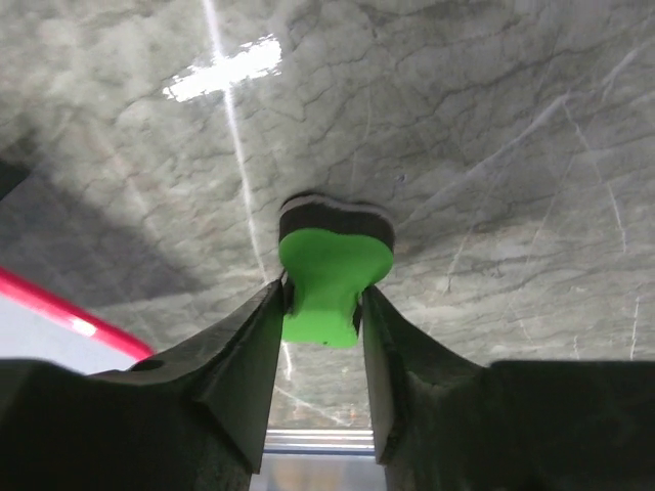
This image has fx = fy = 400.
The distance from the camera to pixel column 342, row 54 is ninety-four millimetres.
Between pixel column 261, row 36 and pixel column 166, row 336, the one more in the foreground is pixel column 261, row 36.
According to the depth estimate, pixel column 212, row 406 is sixty-four millimetres from the camera.
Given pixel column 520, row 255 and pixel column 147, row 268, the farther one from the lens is pixel column 147, row 268.
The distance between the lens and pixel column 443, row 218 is one hundred thirty-two millimetres.
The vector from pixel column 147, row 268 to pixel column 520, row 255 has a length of one hundred fifty-two millimetres.
